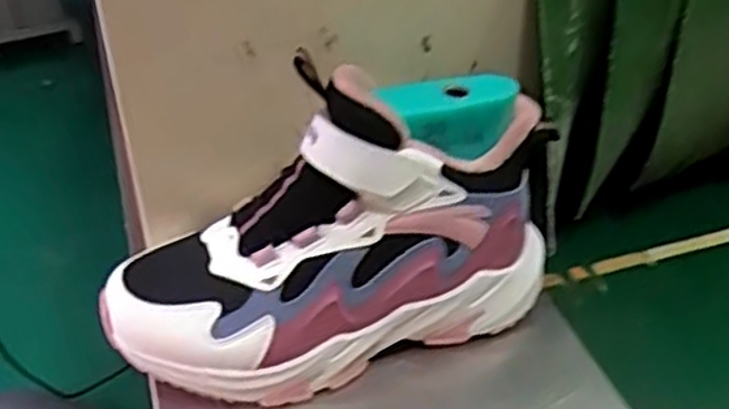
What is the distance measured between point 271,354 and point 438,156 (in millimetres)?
131

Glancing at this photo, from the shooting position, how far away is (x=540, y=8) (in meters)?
0.454

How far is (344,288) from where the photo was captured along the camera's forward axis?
42.6 centimetres

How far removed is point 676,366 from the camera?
48.9 centimetres

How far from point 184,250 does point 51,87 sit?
5.572ft

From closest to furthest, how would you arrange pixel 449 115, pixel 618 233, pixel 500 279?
pixel 449 115 < pixel 500 279 < pixel 618 233

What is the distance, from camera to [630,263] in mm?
564

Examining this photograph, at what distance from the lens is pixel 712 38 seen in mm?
512

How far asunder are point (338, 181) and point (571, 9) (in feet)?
0.547

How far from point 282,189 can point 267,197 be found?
0.010 metres

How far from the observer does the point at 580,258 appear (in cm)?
57.2

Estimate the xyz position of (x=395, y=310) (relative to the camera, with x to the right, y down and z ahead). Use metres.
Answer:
(0.016, 0.056, 0.438)

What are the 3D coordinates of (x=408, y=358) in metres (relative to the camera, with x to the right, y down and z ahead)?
(0.025, 0.086, 0.464)

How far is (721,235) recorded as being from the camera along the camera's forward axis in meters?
0.593

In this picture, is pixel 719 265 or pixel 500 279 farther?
pixel 719 265

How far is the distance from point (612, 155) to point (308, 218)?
0.741 ft

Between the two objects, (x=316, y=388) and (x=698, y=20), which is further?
(x=698, y=20)

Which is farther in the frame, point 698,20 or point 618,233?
point 618,233

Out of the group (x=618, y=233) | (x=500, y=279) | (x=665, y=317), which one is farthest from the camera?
(x=618, y=233)

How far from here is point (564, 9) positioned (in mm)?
459

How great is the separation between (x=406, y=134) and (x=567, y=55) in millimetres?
131

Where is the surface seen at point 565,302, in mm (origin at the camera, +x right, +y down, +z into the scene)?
(129, 63, 536)

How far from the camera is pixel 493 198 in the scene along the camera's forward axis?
43.9cm
